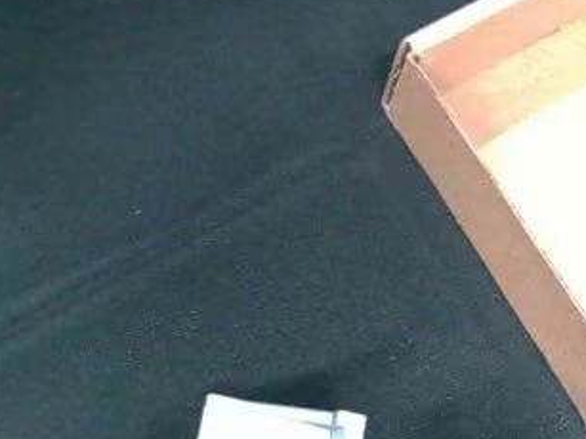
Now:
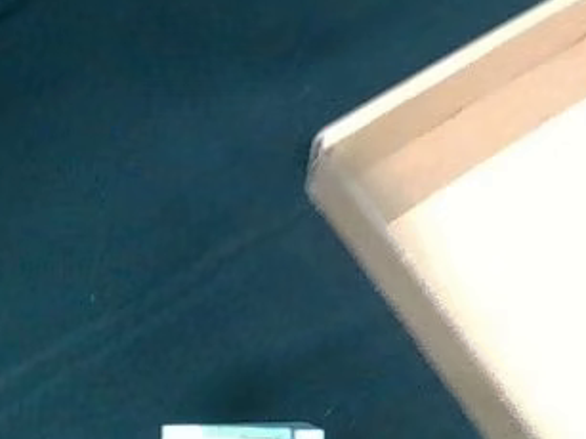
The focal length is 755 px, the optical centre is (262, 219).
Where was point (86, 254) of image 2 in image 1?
[133, 164]
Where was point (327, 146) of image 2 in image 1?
[412, 55]
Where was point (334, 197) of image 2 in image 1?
[417, 115]
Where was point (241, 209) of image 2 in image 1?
[308, 123]
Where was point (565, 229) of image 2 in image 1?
out of view
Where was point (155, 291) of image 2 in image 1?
[208, 209]
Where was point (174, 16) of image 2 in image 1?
out of view
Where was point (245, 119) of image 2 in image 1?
[316, 22]
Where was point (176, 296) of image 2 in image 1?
[231, 216]
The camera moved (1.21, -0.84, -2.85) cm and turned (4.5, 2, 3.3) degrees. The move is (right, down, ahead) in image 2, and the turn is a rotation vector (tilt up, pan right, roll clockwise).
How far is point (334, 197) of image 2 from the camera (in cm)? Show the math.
Match in image 1: (417, 115)
Lens distortion: small
Corrected for the turn = (417, 115) rotated by (-4.5, -2, -3.3) degrees = (384, 167)
Parallax in x = 384 - 334 = 50 px
Pixels from centre = 384 - 262 = 122 px
Depth = (focal length * move right - pixels from centre * move ahead) / parallax = (755 * 1.21 - 122 * (-2.85)) / 50 = (913.55 - (-347.7)) / 50 = 1261.25 / 50 = 25.2 cm
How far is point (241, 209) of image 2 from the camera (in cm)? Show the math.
Match in image 1: (308, 123)
Lens distortion: small
Corrected for the turn = (308, 123) rotated by (-4.5, -2, -3.3) degrees = (278, 181)
Parallax in x = 278 - 241 = 37 px
Pixels from centre = 278 - 262 = 16 px
Depth = (focal length * move right - pixels from centre * move ahead) / parallax = (755 * 1.21 - 16 * (-2.85)) / 37 = (913.55 - (-45.6)) / 37 = 959.15 / 37 = 25.9 cm
